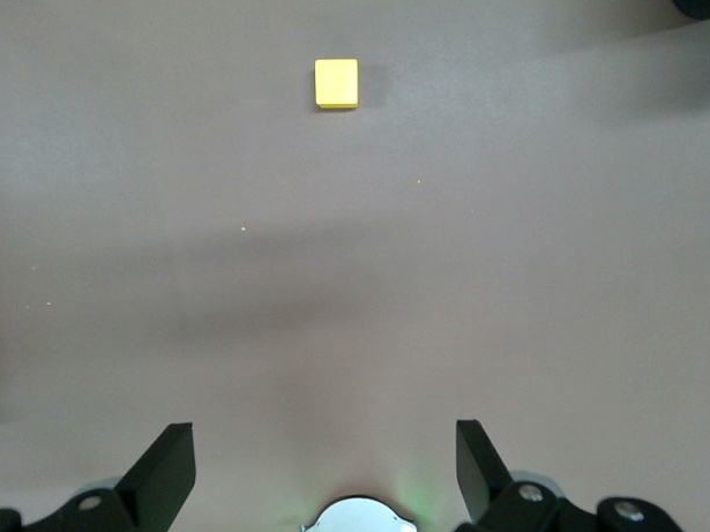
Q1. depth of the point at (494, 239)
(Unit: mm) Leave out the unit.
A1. 610

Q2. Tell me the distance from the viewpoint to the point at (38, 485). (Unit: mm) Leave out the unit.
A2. 725

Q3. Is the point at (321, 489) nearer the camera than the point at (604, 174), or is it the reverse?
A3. point at (604, 174)

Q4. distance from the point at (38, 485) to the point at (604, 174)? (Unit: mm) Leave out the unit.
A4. 984

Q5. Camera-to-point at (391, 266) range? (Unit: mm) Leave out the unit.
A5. 623

